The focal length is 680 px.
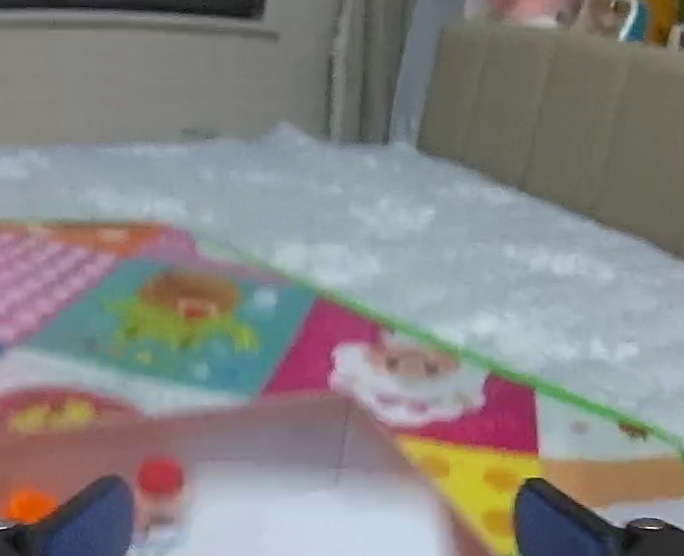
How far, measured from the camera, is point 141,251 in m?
0.66

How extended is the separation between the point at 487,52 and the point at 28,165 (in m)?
0.95

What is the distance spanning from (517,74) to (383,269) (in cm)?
78.8

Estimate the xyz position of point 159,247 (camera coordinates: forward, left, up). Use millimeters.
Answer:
(672, 184, 32)

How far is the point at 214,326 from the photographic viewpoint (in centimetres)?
53.8

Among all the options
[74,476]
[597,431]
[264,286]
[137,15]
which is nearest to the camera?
[74,476]

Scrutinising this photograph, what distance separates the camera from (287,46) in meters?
2.20

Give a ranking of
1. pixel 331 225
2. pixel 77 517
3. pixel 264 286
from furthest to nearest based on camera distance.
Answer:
1. pixel 331 225
2. pixel 264 286
3. pixel 77 517

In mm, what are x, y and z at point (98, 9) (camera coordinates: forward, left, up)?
(1888, 739, 834)

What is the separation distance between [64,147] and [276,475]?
38.18 inches

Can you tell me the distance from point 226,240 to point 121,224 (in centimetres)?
12.3

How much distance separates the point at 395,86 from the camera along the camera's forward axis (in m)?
2.24

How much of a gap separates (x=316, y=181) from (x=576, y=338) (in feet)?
1.89

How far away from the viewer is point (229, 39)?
2089 millimetres

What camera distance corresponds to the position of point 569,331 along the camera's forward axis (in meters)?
0.64

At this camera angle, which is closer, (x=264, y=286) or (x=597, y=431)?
(x=597, y=431)

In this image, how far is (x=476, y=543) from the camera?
25.2 centimetres

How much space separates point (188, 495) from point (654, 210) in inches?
39.33

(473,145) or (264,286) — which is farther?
(473,145)

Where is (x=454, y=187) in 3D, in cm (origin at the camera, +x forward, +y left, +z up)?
(120.0, -20.0, 16.3)

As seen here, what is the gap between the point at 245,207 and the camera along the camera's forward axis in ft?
2.92

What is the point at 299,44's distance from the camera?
7.273 feet
